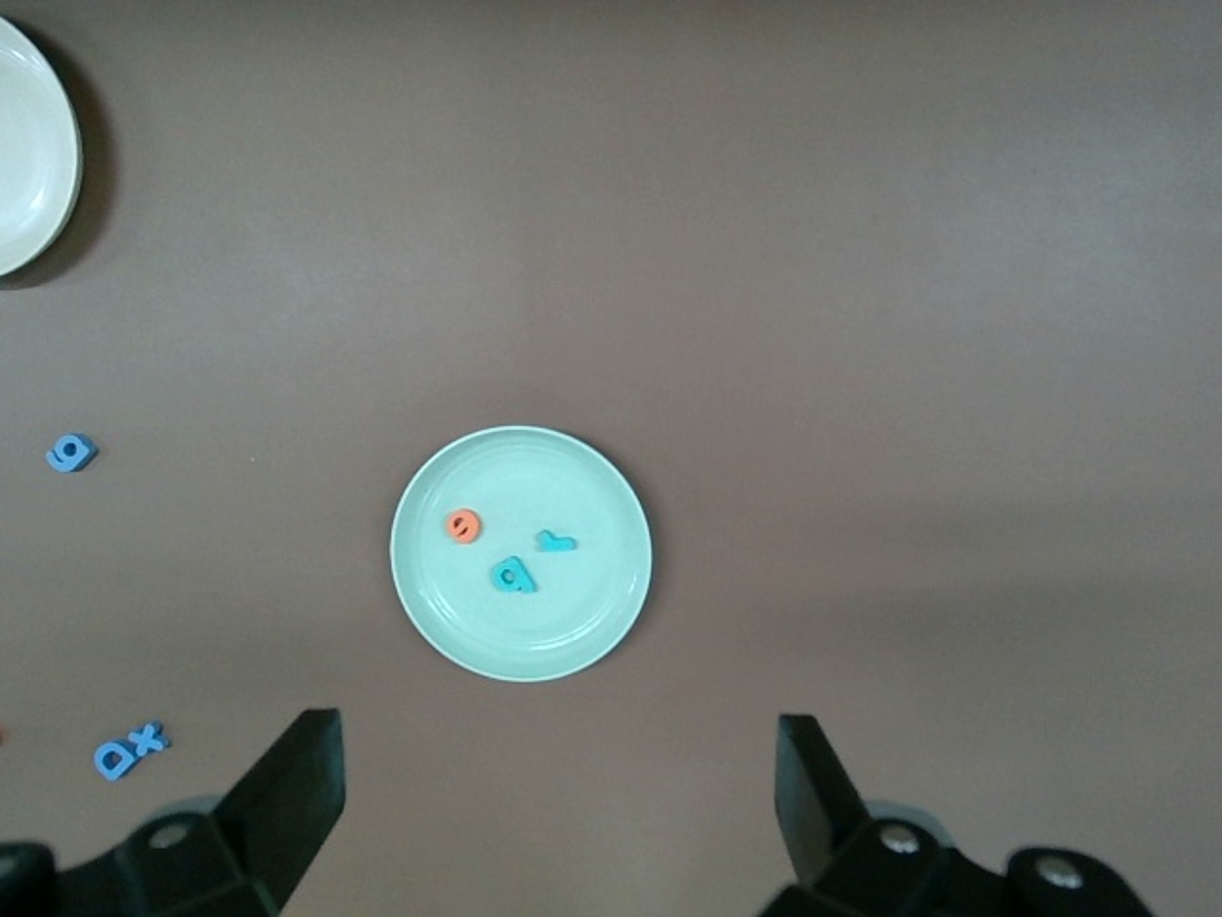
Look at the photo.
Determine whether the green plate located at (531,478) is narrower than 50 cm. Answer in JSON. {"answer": true}
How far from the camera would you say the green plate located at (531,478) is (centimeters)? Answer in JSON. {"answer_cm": 56.9}
